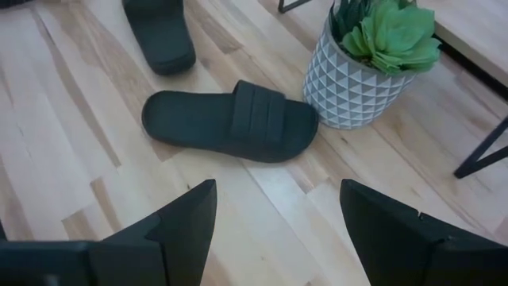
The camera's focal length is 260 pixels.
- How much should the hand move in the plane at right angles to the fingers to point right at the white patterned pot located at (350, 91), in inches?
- Go 4 inches to the right and 0 inches up.
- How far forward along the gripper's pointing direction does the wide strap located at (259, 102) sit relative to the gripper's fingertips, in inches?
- It's 9 inches.
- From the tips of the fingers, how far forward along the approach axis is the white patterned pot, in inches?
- Roughly 9 inches ahead of the tips.
